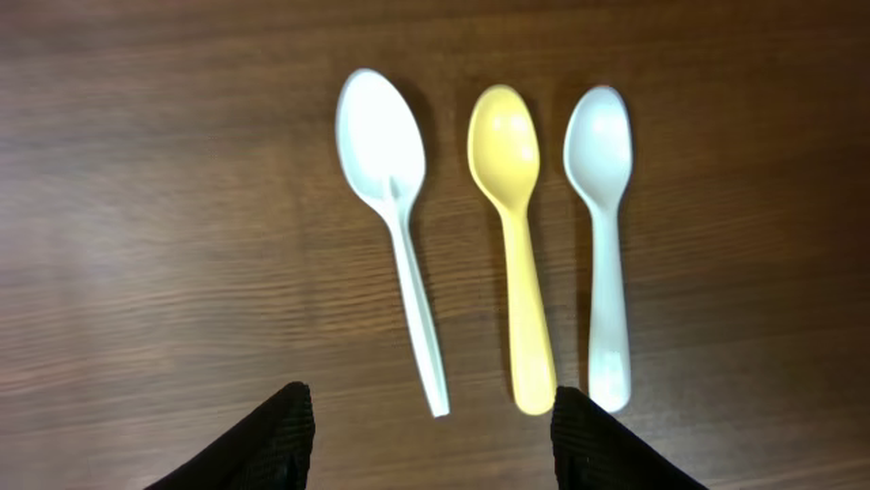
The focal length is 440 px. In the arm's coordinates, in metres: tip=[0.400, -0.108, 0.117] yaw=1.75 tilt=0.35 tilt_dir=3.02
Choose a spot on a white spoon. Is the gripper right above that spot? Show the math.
White spoon: pixel (600, 134)
Going straight down, the gripper lands at: (405, 291)
Offset right in the image ≈ 0.092 m
Offset up in the image ≈ 0.076 m
Image right, in the arm's axes = (cos(yaw), sin(yaw)) = (cos(1.75), sin(1.75)) = (-0.178, 0.984)
Image up, in the arm's axes = (-sin(yaw), cos(yaw)) = (-0.984, -0.178)
Move = offset right · image right + offset up · image up = 0.092 · (-0.178, 0.984) + 0.076 · (-0.984, -0.178) = (-0.091, 0.077) m
New position = tip + move = (0.400, -0.108) + (-0.091, 0.077) = (0.309, -0.031) m
Distance to move = √((-0.091)² + 0.077²) = 0.119 m
Lined up (within 0.02 m)? 0.119 ≥ 0.02, so no
